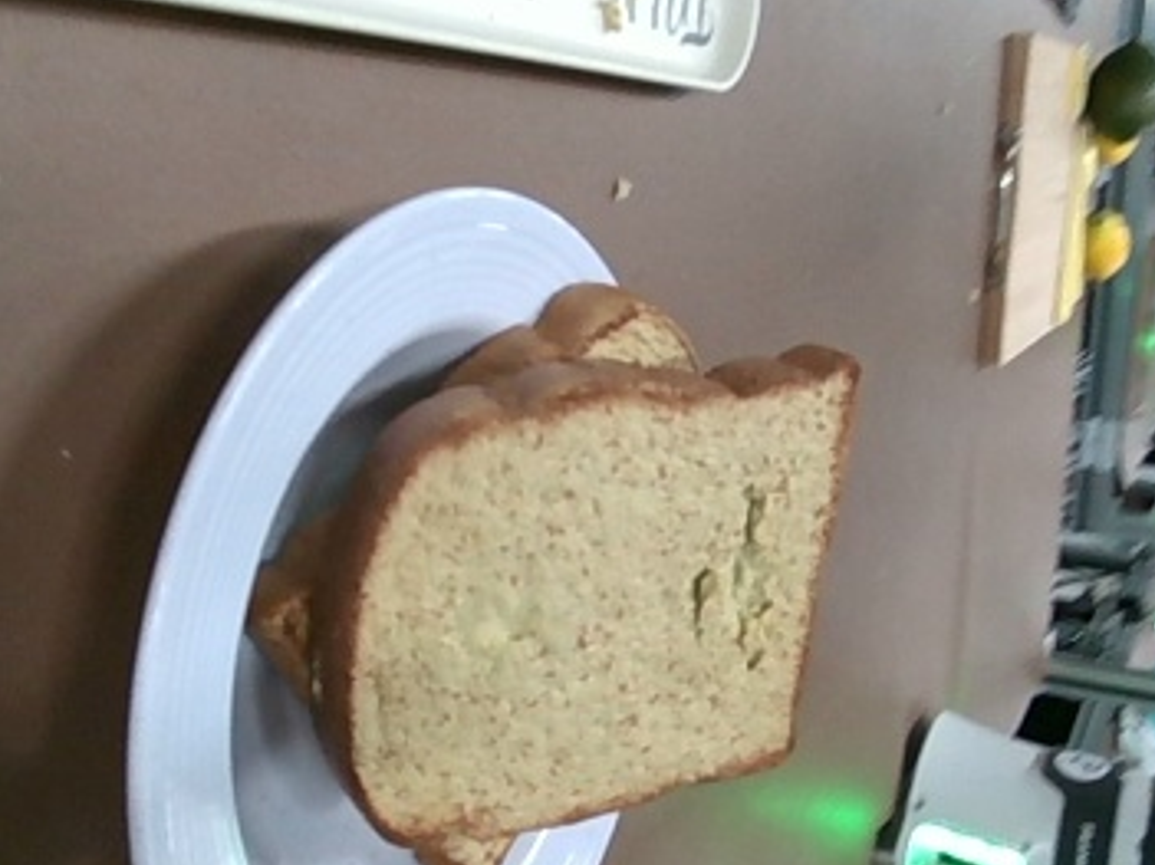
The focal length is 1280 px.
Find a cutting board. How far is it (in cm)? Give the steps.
Location: (1048, 169)
Edge pixels: (1028, 347), (1056, 36)
Span in the image = √((1056 - 1028)² + (347 - 36)²) = 312 px
Physical span ≈ 23.8 cm
Distance = focal length · physical span / span in the image = 1280 · 23.8 / 312 = 97.6 cm
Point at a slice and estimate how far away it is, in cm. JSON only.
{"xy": [570, 547], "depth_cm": 28.0}
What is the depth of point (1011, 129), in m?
0.914
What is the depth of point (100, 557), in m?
0.246
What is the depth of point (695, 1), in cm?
43.7
